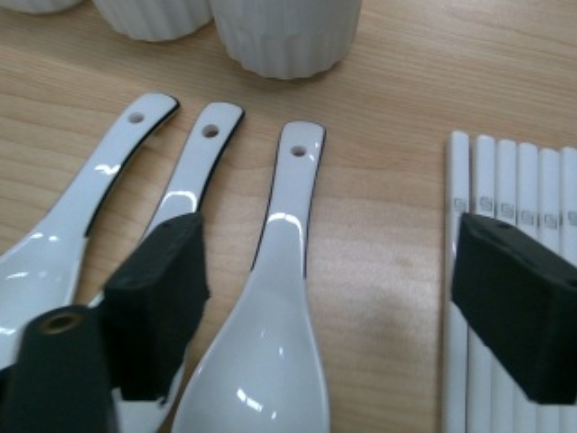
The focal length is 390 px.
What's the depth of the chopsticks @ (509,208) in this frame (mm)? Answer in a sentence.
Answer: Looking through the camera, the chopsticks @ (509,208) are about 141 mm away.
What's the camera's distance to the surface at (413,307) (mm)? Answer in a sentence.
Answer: The surface at (413,307) has a depth from the camera of 136 mm.
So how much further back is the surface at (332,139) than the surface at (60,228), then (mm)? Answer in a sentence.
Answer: Compared with the surface at (60,228), the surface at (332,139) is farther from the lens by 23 mm.
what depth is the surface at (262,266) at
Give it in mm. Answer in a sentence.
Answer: The surface at (262,266) appears at a camera distance of 131 mm.
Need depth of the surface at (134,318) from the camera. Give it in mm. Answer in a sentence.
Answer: Measured from the camera, the surface at (134,318) is 67 mm away.
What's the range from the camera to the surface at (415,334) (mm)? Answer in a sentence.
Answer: From where the picture was taken, the surface at (415,334) is about 132 mm away.
